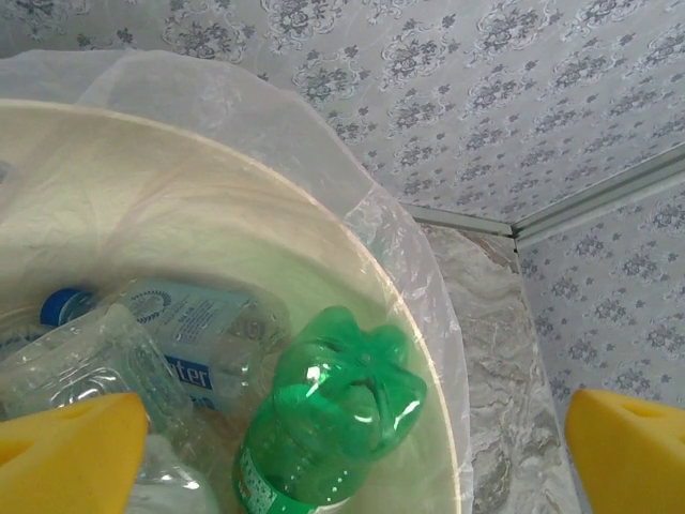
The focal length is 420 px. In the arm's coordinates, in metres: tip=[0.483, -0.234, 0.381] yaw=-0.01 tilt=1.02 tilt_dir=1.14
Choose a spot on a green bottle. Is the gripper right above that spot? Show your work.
Green bottle: pixel (333, 417)
Going straight down, the gripper lands at: (192, 437)
Error right in the picture ≈ 0.031 m
Error up in the picture ≈ 0.005 m
Picture right, in the arm's axes = (cos(yaw), sin(yaw)) = (cos(-0.01), sin(-0.01)) = (1.000, -0.010)
Picture up, in the arm's axes = (-sin(yaw), cos(yaw)) = (0.010, 1.000)
Move = error right × picture right + error up × picture up = 0.031 × (1.000, -0.010) + 0.005 × (0.010, 1.000) = (0.031, 0.005) m
Target = tip + move = (0.483, -0.234) + (0.031, 0.005) = (0.514, -0.229) m
Length of the move = √(0.031² + 0.005²) = 0.031 m
Lined up (within 0.02 m)? 0.031 ≥ 0.02, so no
